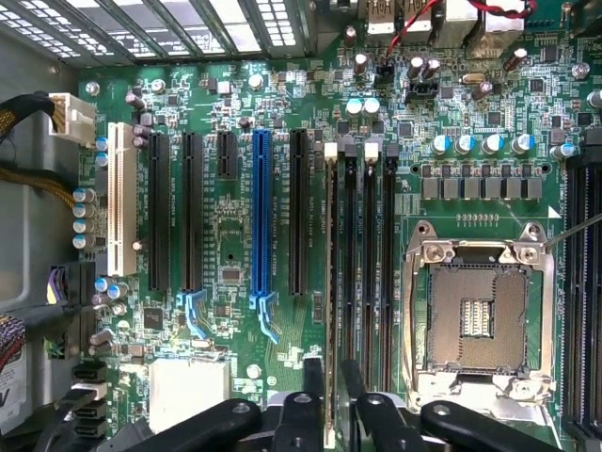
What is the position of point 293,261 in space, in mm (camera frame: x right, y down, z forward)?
(-4, 17, 203)

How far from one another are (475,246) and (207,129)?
163mm

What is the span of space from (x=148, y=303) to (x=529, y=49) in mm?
255

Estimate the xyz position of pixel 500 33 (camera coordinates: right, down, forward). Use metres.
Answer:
(0.093, -0.091, 0.169)

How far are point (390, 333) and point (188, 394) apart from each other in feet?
0.39

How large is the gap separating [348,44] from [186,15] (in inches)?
3.33

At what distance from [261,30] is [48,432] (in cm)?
23.2

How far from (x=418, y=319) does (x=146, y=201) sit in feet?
0.56

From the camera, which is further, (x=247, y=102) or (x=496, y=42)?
(x=247, y=102)

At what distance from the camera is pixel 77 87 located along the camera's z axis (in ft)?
0.74

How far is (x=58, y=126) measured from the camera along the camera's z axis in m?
0.20

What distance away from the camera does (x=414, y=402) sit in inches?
7.87

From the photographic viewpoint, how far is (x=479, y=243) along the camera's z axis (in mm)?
190

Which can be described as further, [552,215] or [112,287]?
[112,287]

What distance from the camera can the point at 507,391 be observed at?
19.3 centimetres

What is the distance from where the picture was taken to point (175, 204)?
0.711ft

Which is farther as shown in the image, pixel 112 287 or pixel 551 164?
pixel 112 287

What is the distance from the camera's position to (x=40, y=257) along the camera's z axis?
0.673ft

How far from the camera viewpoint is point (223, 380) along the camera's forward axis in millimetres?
209

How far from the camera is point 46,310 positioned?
161 mm

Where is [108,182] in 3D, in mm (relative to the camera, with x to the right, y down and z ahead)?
(-113, -28, 217)
